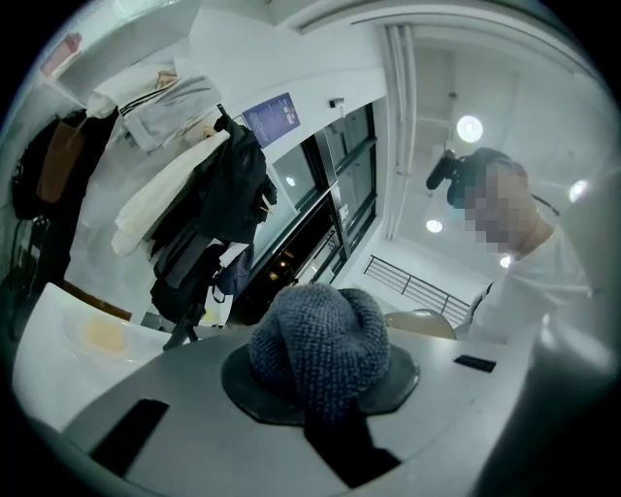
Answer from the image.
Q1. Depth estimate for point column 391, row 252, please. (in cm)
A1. 497.0 cm

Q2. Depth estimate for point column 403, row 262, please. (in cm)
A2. 468.0 cm

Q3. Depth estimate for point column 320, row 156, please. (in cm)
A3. 171.2 cm

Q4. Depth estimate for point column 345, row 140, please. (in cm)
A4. 223.4 cm

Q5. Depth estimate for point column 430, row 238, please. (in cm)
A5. 421.8 cm

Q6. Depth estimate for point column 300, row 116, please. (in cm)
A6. 100.3 cm

